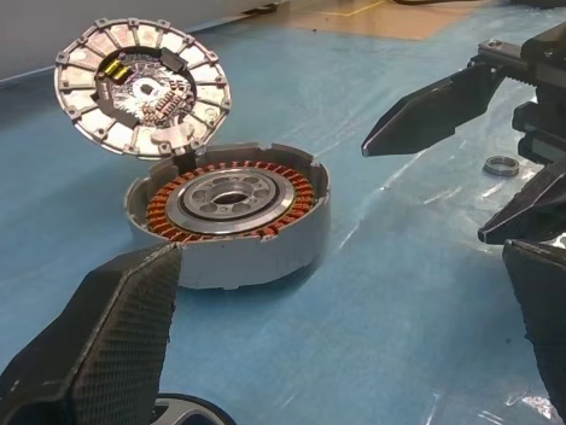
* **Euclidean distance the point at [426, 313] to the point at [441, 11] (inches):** 27.7
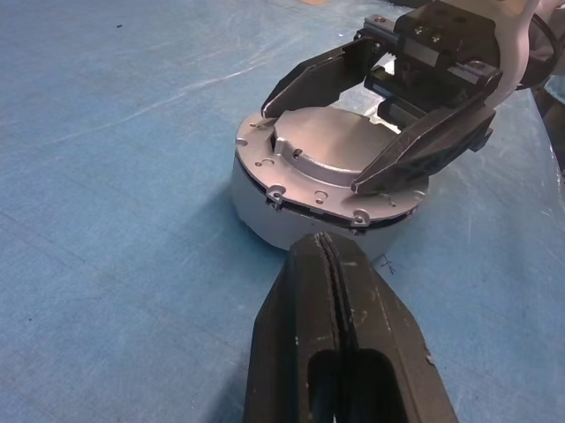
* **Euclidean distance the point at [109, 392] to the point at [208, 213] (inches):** 3.5
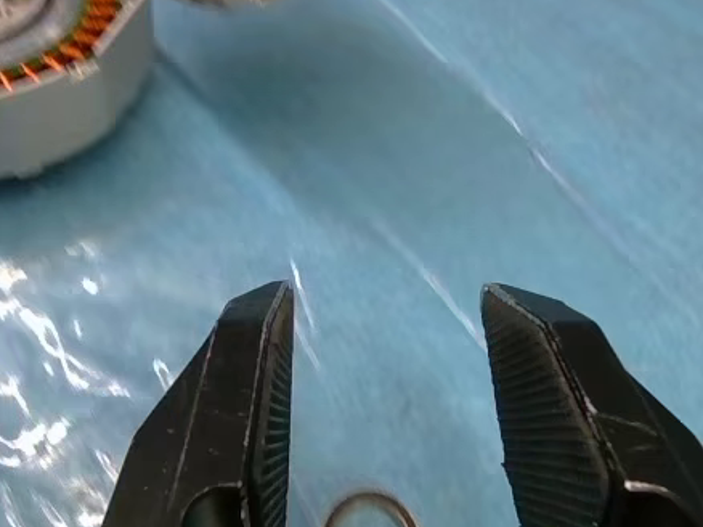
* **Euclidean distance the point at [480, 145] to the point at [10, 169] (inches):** 5.4
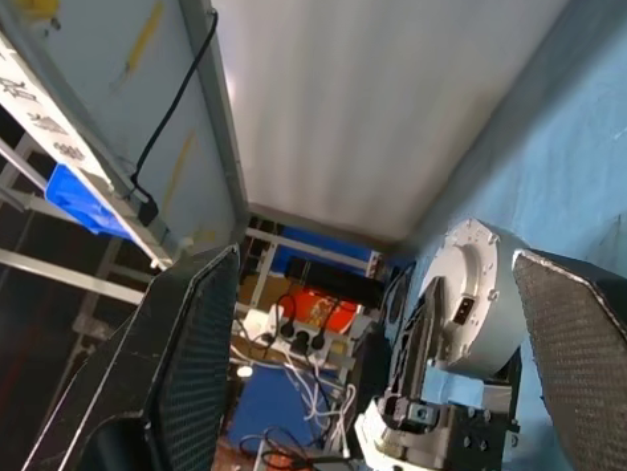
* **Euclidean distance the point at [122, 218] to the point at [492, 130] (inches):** 20.3
